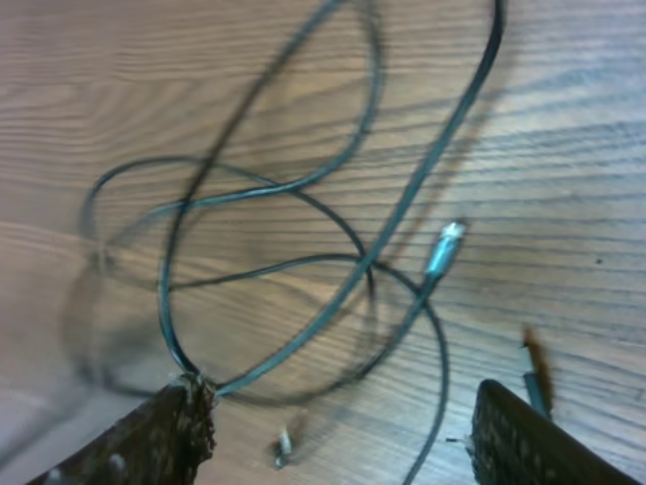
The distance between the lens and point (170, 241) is 0.323 metres.
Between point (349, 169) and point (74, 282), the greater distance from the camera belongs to point (74, 282).
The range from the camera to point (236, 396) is 0.305 metres.
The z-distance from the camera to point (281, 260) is 0.275 metres.
